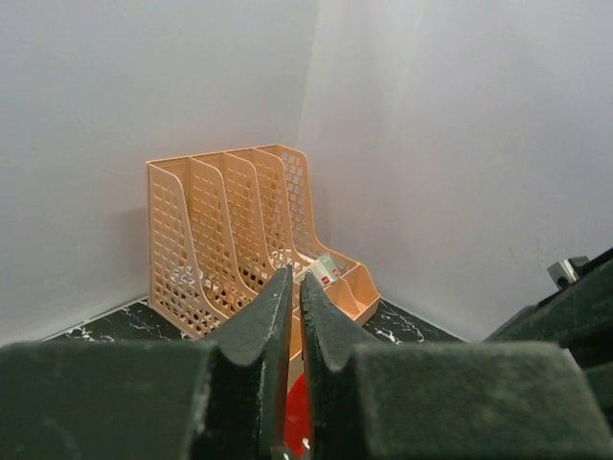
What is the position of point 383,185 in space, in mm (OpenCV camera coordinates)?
(184, -103, 821)

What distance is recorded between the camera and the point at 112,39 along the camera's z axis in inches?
21.18

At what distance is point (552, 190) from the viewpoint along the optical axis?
63.3cm

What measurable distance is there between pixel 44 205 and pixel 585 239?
2.826 ft

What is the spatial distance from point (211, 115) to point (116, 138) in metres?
0.188

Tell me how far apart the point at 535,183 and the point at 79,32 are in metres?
0.748

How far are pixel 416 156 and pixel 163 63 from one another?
499mm

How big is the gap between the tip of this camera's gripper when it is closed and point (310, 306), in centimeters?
4.8

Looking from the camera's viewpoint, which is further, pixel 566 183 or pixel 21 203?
pixel 566 183

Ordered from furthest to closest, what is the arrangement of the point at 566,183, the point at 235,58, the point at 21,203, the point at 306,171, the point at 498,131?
1. the point at 306,171
2. the point at 235,58
3. the point at 498,131
4. the point at 566,183
5. the point at 21,203

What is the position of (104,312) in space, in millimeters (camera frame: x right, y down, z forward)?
(-344, 142, 659)

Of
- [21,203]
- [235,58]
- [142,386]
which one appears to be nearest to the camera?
[142,386]

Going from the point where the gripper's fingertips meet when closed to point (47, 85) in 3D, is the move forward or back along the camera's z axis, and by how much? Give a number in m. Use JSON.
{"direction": "forward", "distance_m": 0.350}

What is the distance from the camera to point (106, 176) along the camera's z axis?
0.606 meters

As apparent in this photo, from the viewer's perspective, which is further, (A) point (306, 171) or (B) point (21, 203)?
(A) point (306, 171)

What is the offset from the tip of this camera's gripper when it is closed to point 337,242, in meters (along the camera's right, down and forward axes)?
(0.097, 0.007, 0.789)

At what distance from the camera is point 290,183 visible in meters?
0.822

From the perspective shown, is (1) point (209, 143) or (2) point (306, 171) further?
(2) point (306, 171)

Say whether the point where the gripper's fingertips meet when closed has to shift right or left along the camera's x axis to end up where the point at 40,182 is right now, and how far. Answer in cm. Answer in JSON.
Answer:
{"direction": "left", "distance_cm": 37.0}

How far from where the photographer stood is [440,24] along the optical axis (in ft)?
2.199

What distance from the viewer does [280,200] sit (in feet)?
2.535

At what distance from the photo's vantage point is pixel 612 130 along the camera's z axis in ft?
1.853

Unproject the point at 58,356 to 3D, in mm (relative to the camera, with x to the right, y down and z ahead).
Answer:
(-21, 11, 33)

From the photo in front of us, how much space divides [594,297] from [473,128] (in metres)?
0.643

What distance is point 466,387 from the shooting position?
1.21 inches

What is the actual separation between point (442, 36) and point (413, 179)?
0.876 feet

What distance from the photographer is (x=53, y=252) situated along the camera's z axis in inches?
22.83
